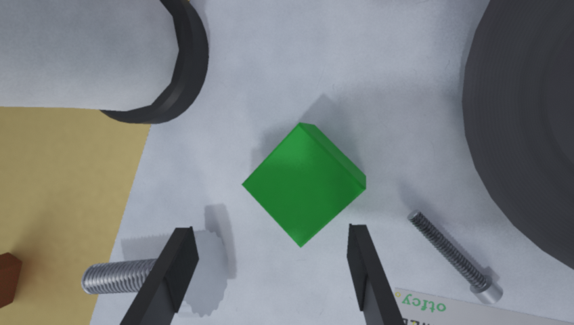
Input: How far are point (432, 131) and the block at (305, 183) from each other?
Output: Roughly 3.0 inches
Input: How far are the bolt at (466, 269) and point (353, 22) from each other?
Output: Roughly 5.6 inches
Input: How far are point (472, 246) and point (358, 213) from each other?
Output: Roughly 2.4 inches
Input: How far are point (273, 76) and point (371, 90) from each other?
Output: Roughly 2.3 inches
